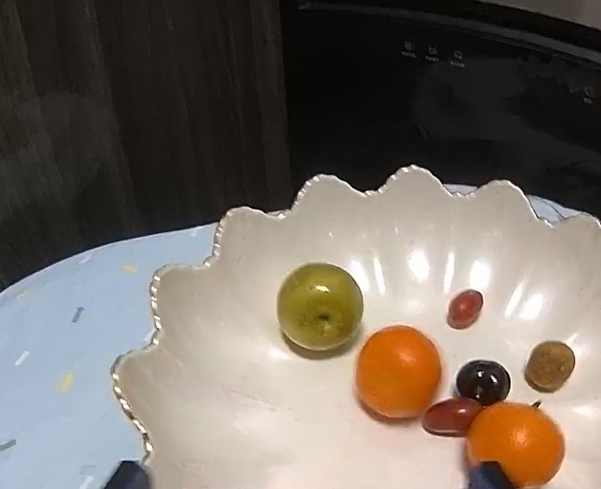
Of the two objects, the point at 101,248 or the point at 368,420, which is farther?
the point at 101,248

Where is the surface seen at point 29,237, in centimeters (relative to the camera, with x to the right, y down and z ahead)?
(-27.5, -1.9, 43.9)

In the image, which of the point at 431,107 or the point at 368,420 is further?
the point at 431,107

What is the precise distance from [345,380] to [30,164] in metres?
0.365

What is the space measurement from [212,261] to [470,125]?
33.9cm

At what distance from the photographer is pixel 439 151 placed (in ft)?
1.713

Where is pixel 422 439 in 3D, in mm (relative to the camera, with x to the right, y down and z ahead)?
(61, 95, 221)

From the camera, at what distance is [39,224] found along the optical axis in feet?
1.461

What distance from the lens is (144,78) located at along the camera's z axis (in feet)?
1.608

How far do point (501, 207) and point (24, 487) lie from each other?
332 millimetres

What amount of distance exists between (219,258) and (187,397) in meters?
0.084

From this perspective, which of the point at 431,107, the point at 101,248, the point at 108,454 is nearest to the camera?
the point at 108,454

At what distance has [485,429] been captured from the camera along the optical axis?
18.5cm

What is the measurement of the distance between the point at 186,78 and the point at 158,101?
4.8 centimetres

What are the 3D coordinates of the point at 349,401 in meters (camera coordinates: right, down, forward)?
(0.026, 0.082, 0.245)

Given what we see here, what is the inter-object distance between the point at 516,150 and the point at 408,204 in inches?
8.80

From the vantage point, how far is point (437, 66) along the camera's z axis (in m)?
0.468

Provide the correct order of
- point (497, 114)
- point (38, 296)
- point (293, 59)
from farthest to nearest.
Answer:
point (293, 59), point (497, 114), point (38, 296)

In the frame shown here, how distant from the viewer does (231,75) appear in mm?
590

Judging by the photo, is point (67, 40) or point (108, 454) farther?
point (67, 40)

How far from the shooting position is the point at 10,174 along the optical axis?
1.317ft

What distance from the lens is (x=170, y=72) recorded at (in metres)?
0.515

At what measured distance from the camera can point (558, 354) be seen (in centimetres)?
22.9
